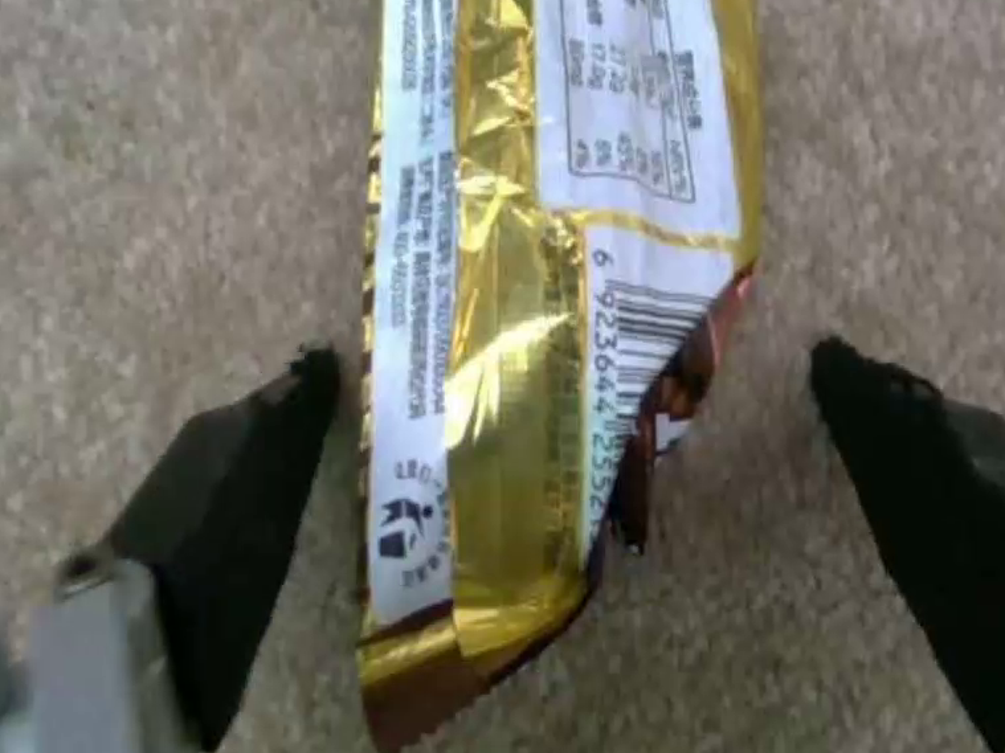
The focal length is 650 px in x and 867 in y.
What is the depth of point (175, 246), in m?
0.13
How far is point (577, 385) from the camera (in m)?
0.10
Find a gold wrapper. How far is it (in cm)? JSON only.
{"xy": [544, 305], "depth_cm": 9.5}
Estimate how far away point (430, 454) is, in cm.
9.5
